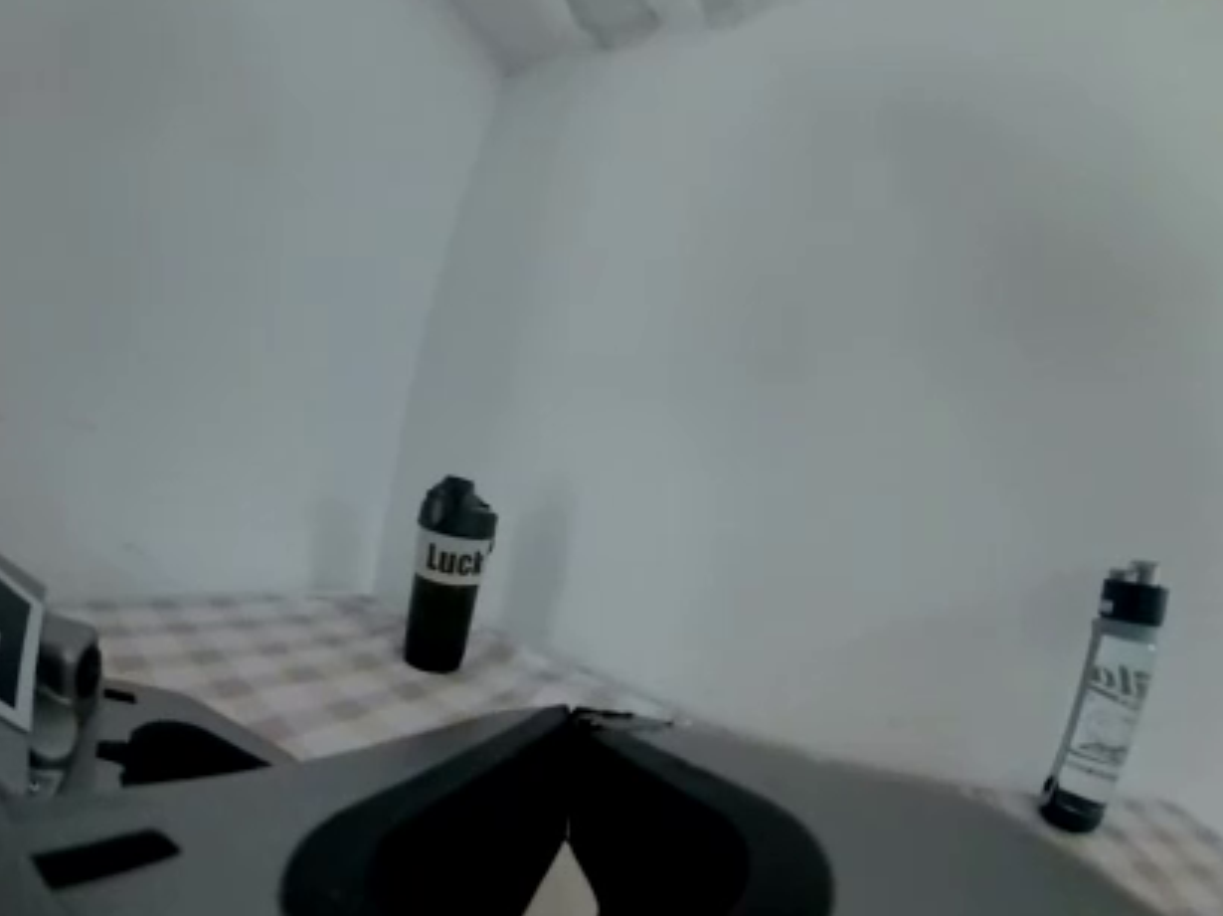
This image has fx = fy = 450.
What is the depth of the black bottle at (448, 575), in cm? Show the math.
Actual span ≈ 7.9 cm
Opposite edges: (411, 571), (482, 580)
Span in the image = √((482 − 411)² + (580 − 571)²) = 72 px
Depth = focal length × actual span ÷ span in the image = 450 × 7.9 ÷ 72 = 49.4 cm
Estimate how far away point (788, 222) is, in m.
0.511
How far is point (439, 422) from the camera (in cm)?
73.8
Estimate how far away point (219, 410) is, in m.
0.511
